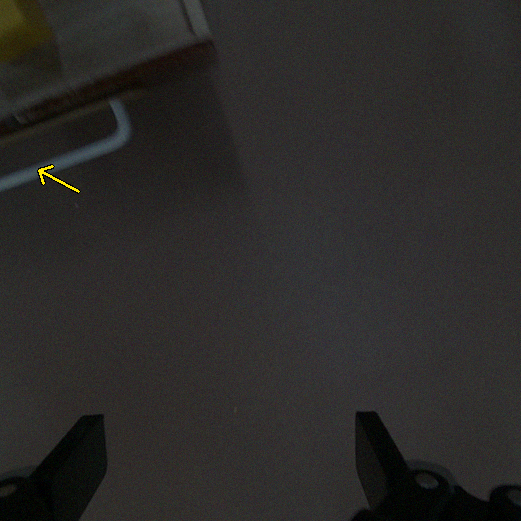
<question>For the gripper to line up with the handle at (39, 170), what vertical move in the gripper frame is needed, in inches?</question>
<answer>4 in up.</answer>
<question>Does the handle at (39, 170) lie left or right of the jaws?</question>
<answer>Left.</answer>
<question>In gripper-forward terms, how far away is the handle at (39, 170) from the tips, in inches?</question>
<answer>7 in.</answer>
